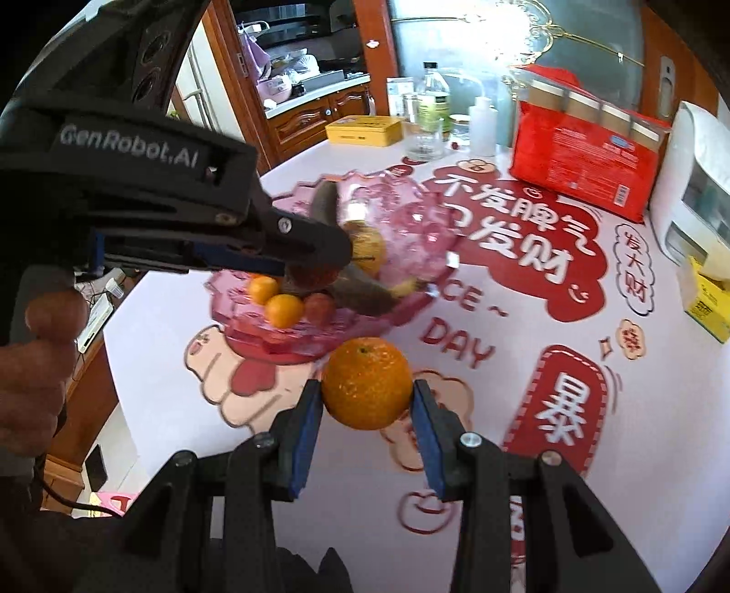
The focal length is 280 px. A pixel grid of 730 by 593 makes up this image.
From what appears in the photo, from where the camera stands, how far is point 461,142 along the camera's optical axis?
1.675ft

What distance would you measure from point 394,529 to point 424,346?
0.17 m

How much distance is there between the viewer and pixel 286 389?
25.9 centimetres

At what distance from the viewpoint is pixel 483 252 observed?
0.32 meters

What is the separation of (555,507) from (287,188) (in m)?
0.58

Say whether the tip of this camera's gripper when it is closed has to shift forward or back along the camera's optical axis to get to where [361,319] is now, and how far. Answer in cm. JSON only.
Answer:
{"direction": "forward", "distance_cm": 12.0}

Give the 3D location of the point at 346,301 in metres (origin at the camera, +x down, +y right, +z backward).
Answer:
(-0.011, -0.017, -0.247)

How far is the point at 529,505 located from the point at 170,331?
0.43 m

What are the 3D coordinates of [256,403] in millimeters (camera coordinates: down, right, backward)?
(90, -110, -255)

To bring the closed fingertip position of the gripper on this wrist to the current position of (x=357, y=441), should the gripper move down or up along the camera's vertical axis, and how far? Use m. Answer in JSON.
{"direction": "down", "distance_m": 0.073}

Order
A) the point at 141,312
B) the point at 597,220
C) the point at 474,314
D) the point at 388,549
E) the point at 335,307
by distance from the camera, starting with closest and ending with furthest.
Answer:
1. the point at 388,549
2. the point at 335,307
3. the point at 474,314
4. the point at 597,220
5. the point at 141,312

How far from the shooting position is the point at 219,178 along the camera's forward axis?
4.8 cm

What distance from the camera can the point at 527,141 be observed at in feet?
1.13

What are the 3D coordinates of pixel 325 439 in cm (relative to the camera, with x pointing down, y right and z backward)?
(11.0, -3.5, -22.6)

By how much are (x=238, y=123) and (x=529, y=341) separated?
141.5 centimetres

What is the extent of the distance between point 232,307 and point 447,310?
0.22 metres

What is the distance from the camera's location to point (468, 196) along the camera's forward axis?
1.300 ft

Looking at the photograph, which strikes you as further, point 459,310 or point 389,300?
point 459,310

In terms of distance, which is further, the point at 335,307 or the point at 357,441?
the point at 335,307

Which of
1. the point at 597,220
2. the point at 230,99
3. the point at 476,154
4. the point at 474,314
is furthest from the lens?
the point at 230,99

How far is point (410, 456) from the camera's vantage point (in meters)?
0.21

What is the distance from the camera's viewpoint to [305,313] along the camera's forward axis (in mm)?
252

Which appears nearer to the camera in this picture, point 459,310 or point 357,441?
point 357,441

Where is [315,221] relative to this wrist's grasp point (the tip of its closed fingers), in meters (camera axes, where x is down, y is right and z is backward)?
(-0.071, -0.020, 0.028)

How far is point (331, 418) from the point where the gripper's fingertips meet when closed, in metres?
0.13

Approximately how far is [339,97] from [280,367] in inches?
69.03

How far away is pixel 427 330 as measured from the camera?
27.4 cm
